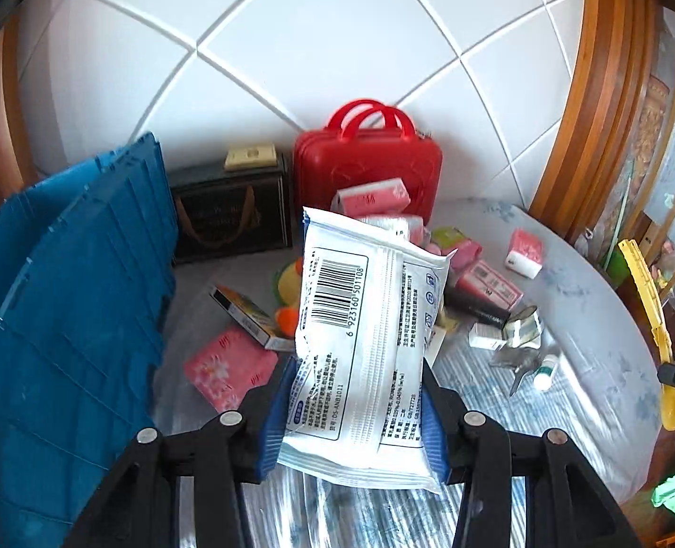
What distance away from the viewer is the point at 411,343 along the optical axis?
116 millimetres

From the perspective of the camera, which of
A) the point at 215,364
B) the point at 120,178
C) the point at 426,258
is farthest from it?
the point at 215,364

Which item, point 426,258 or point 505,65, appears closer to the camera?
point 426,258

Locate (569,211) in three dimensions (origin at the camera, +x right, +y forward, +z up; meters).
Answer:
(0.870, 0.819, 0.251)

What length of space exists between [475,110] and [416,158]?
333mm

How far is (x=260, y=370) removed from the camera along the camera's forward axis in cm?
36.7

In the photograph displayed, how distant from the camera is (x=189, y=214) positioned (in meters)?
0.51

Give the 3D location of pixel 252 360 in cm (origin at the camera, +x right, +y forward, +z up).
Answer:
(-11.7, 37.3, -11.7)

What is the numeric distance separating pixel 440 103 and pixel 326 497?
32.70 inches

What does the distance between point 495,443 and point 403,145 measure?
0.54m

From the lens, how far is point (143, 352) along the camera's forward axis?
28.5 centimetres

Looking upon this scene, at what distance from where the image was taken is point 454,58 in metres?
0.52

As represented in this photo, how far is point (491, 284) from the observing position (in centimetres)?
49.8

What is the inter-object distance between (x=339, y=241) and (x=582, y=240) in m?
1.37

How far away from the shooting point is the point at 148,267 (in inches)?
12.94

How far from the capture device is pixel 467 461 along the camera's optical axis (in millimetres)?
58

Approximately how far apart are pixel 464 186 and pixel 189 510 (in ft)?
3.30

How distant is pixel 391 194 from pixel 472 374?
0.33 metres

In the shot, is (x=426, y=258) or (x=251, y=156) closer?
(x=426, y=258)

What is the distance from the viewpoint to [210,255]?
0.58 m

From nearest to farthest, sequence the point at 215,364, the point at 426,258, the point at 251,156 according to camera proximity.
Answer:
1. the point at 426,258
2. the point at 215,364
3. the point at 251,156

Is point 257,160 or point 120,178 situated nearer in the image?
point 120,178

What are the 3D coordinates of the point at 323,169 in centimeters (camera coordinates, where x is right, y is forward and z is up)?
(-2.5, 47.9, 18.1)
